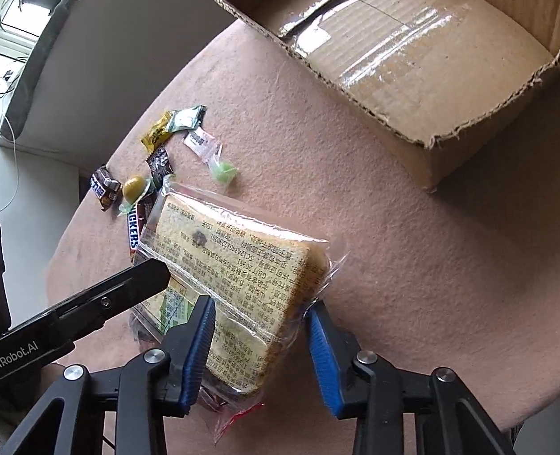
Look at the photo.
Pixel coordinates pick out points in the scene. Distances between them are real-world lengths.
- Distance, the spot at [46, 190] to the spot at [451, 330]? Don't use digits.
- Thirty-six inches
- How far away from the viewer does the spot at [455, 263] sit? Don't use digits.
- Five inches
- Let me know how far beyond the spot at [401, 434] the spot at [46, 190] sits along the viewing direction. Don't use digits.
- Twenty-one inches
- Kindly provide the distance between the spot at [24, 262] and the spot at [455, 263]. Don't use digits.
- Thirty inches
- camera to the spot at [137, 50] distance pls
Don't use digits.
- Twenty inches
- I'd like the distance from the camera to the spot at [24, 262]. Don't use digits.
- Seventeen inches
- what depth is the spot at [422, 344] at
Don't use digits.
- Five inches
